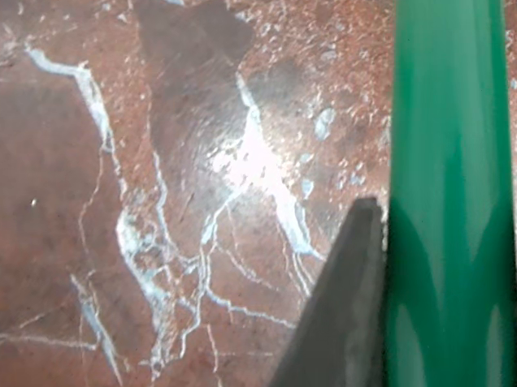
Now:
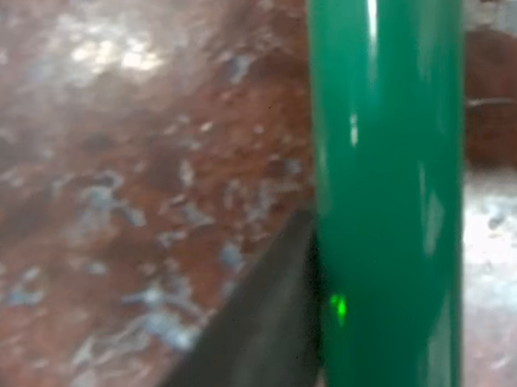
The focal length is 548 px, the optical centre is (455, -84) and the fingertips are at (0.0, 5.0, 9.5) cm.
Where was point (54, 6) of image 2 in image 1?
[368, 19]
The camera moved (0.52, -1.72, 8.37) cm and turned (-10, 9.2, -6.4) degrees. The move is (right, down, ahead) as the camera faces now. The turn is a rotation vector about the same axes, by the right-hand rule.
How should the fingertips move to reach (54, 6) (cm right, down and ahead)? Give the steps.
Same point in image 1: (368, 19)
Lens distortion: small
With the camera's turn undone = (368, 19) rotated by (10, -9.2, 6.4) degrees = (271, -91)
Parallax in x = 271 − 54 = 217 px
Pixels from centre = 271 − 455 = -184 px
Depth = (focal length × move right − pixels from centre × move ahead) ÷ parallax = (548 × 0.52 − (-184) × 8.37) ÷ 217 = (284.96 − (-1540.08)) ÷ 217 = 1825.04 ÷ 217 = 8.4 cm
Right of the camera = (x − centre x) × depth ÷ focal length = (54 − 455) × 8.4 ÷ 548 = -6.1 cm
Down from the camera = (y − centre y) × depth ÷ focal length = (6 − (-84)) × 8.4 ÷ 548 = 1.4 cm
From the fingertips = (right, down, depth) − fingertips = (-6.1, 1.4, 8.4) − (0.0, 5.0, 9.5) = (-6.1, -3.6, -1.1) cm
Would the fingertips close on that exact spot? no
